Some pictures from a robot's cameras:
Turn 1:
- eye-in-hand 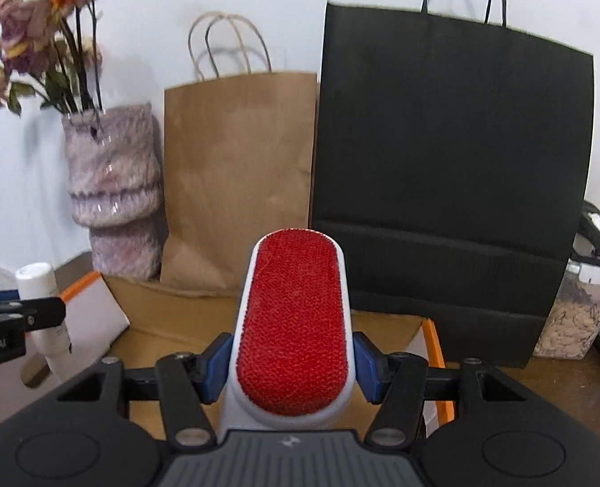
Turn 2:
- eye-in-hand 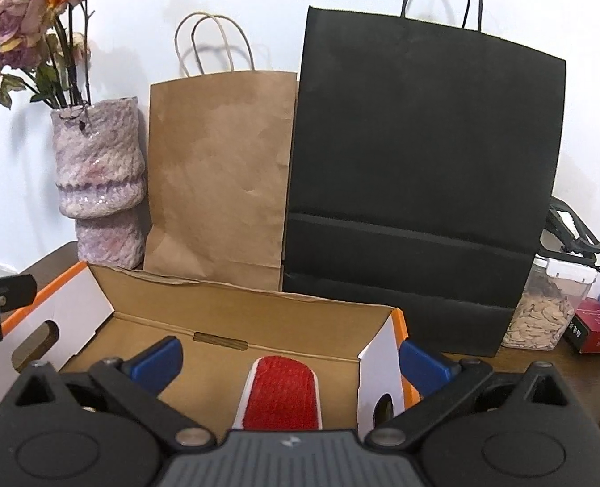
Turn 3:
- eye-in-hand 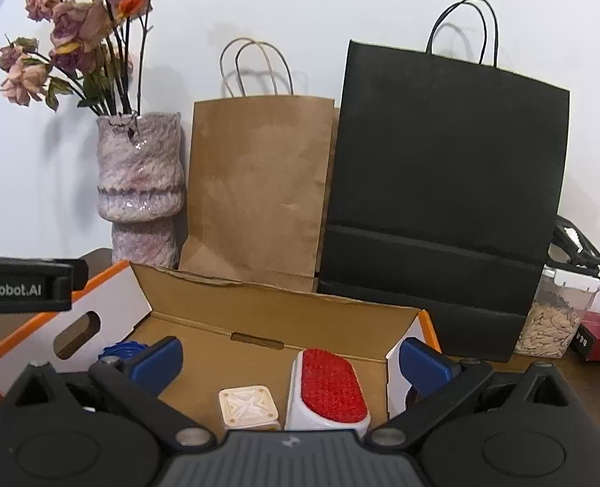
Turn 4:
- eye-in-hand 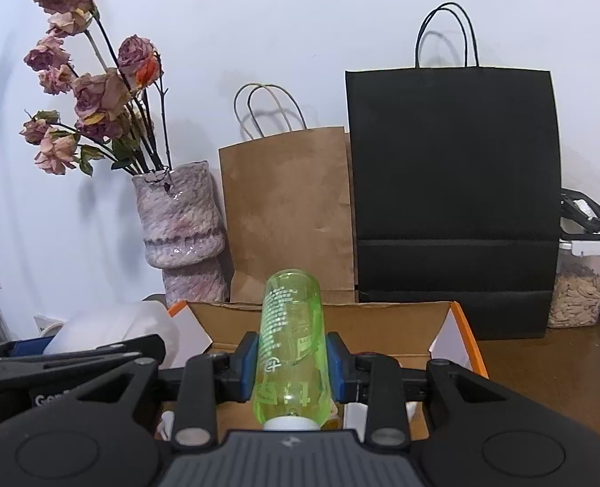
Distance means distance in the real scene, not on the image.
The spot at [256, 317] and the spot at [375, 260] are 15.5 cm apart.
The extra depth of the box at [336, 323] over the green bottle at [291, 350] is 24.2 cm.
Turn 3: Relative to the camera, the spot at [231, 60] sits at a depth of 42.2 cm.
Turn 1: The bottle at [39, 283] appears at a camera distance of 15.6 cm.
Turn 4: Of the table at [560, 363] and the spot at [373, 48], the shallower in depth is the table at [560, 363].
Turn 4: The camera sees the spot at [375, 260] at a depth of 38.2 cm.
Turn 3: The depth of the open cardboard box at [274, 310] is 33.0 cm.
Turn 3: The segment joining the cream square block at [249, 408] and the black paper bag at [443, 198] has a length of 26.1 cm.
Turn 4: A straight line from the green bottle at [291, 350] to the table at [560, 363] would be 34.9 cm long.
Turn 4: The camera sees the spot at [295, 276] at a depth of 16.2 cm.
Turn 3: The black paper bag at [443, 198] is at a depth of 31.0 cm.
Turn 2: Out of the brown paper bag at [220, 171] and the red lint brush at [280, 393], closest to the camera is the red lint brush.
